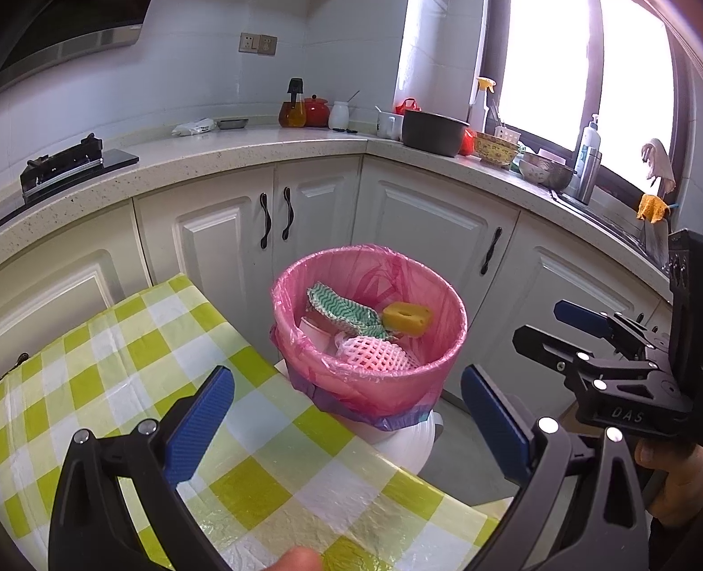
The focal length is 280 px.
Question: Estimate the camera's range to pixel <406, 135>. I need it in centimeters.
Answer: 63.7 cm.

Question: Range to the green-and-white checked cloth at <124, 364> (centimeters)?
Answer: 25.5 cm.

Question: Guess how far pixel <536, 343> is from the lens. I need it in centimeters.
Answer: 13.3 cm.

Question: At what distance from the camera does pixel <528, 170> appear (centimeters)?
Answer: 66.5 cm.

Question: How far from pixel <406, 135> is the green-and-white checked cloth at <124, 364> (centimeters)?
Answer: 75.8 cm.

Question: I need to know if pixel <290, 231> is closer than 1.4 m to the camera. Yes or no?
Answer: Yes.

